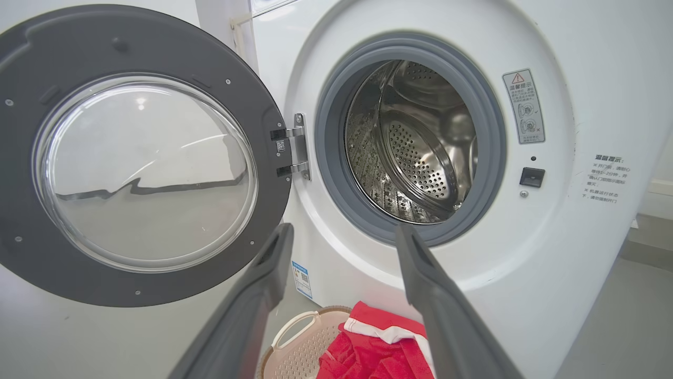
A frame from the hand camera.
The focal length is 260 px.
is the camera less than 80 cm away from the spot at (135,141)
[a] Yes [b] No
[a]
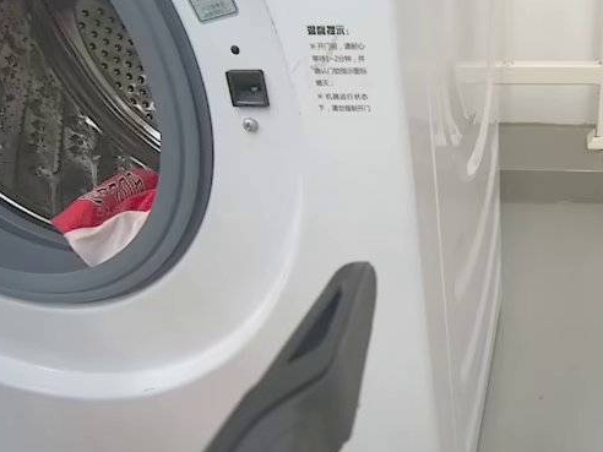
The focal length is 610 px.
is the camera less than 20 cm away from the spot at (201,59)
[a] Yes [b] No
[b]
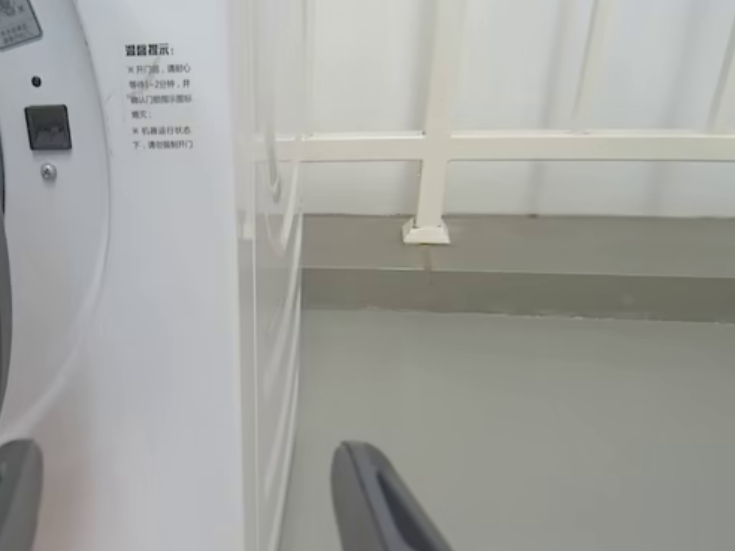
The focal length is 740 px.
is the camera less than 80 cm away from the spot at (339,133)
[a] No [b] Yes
[a]
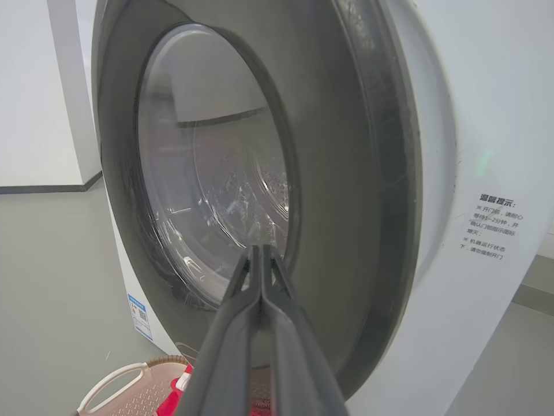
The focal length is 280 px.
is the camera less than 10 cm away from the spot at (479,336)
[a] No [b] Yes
[a]
